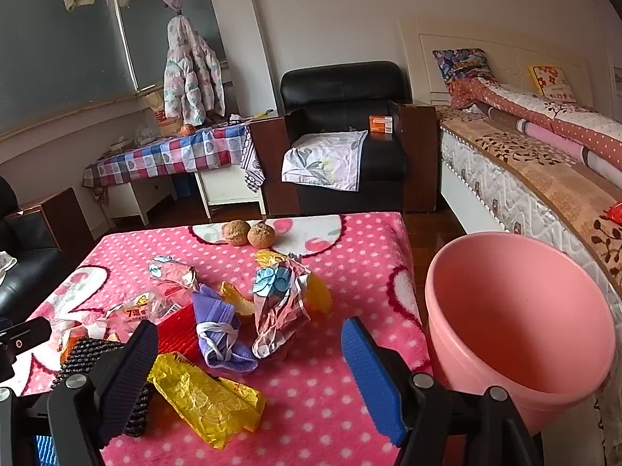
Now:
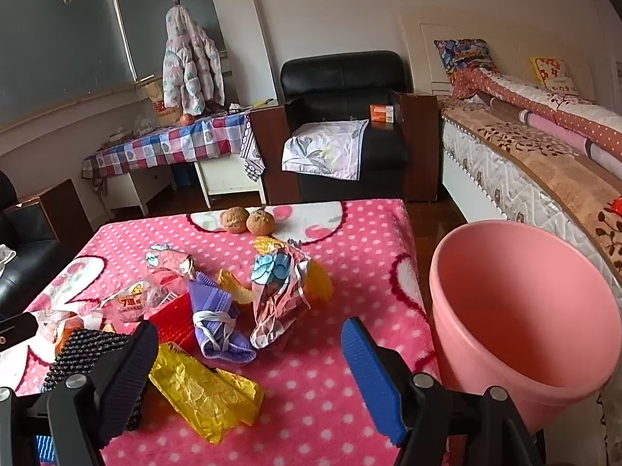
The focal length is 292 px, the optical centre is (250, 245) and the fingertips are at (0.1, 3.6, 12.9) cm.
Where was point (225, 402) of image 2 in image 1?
[229, 409]
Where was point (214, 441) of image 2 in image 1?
[218, 446]
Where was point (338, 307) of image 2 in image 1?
[337, 319]
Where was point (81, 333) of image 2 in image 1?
[86, 342]
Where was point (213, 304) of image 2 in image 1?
[216, 315]
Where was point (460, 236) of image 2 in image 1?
[456, 247]
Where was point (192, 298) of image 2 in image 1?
[196, 309]
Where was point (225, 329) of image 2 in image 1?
[228, 340]
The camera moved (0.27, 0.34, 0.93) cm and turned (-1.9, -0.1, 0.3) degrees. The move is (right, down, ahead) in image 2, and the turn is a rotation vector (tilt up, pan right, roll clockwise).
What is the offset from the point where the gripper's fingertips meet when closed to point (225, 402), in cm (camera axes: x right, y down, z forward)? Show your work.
In image 1: (229, 409)
Lens distortion: too large to triangulate
Depth ≈ 16.8 cm
Right of the camera ≈ -1.6 cm
Down from the camera ≈ 10.2 cm
From the fingertips = (right, down, depth) - fingertips = (-1.6, 10.2, 16.8) - (0.1, 3.6, 12.9) = (-1.7, 6.6, 3.9) cm
Between the fingers? no
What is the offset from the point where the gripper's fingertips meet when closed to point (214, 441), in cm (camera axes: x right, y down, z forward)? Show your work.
In image 1: (218, 446)
Lens distortion: too large to triangulate
Depth ≈ 15.3 cm
Right of the camera ≈ -2.3 cm
Down from the camera ≈ 12.5 cm
From the fingertips = (right, down, depth) - fingertips = (-2.3, 12.5, 15.3) - (0.1, 3.6, 12.9) = (-2.4, 8.9, 2.4) cm
Between the fingers? no
